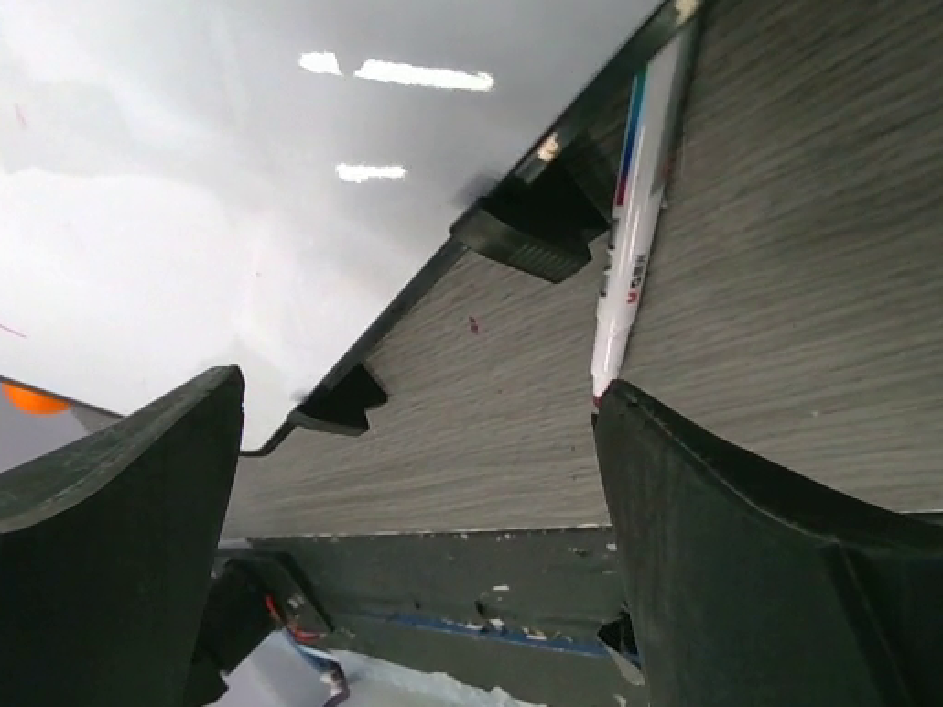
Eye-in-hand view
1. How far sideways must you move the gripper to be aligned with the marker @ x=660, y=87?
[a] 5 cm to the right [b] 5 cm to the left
a
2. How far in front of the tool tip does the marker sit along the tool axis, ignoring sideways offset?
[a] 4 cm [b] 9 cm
a
